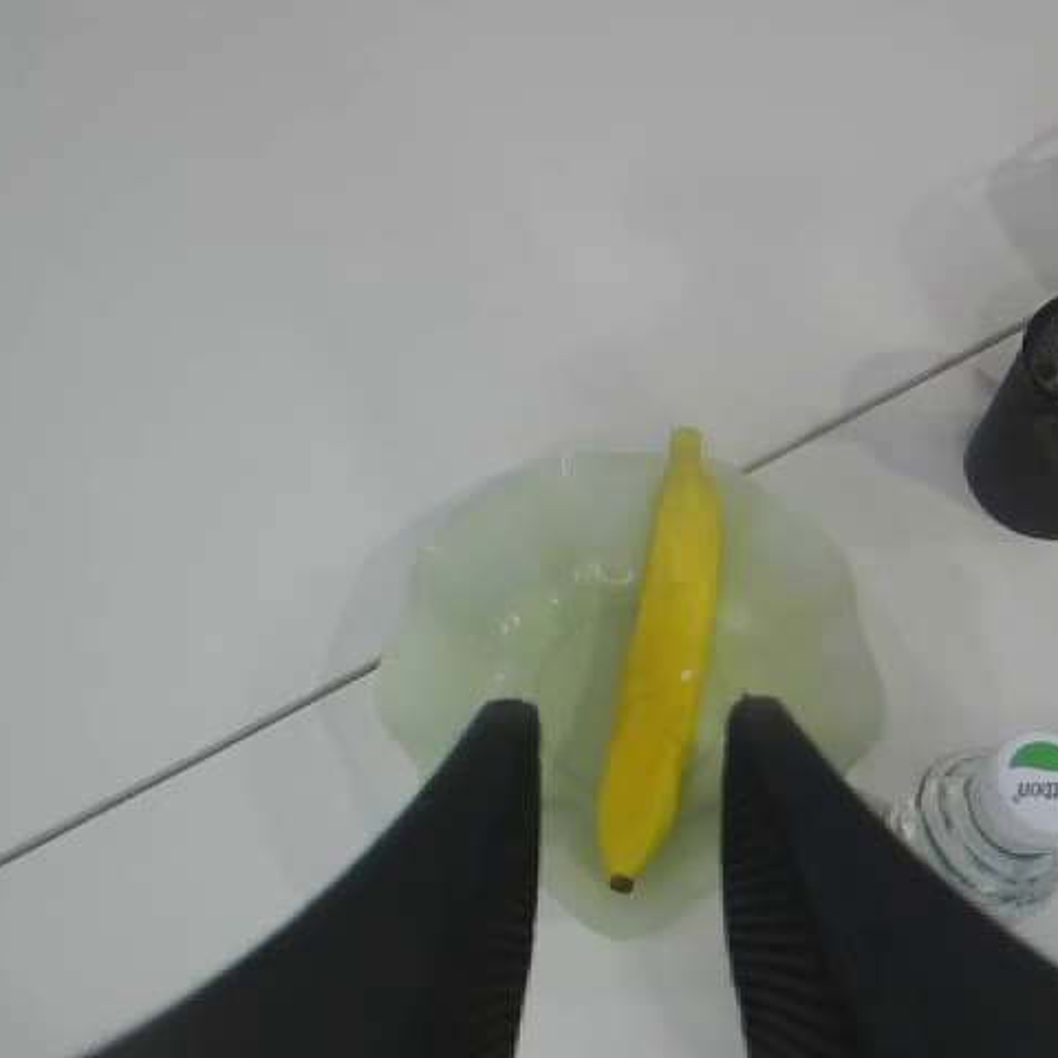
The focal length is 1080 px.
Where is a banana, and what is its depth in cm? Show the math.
Pixel: (655, 653)
Endpoints: (621, 892), (706, 466)
Apparent size = √((706 - 621)² + (892 - 466)²) = 434 px
True size ≈ 19.0 cm
Distance = focal length · true size / apparent size = 1080 · 19.0 / 434 = 47.3 cm
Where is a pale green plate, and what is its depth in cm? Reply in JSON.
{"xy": [787, 571], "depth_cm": 51.6}
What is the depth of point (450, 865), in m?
0.08
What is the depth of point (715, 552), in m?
0.51
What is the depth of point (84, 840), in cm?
49.5
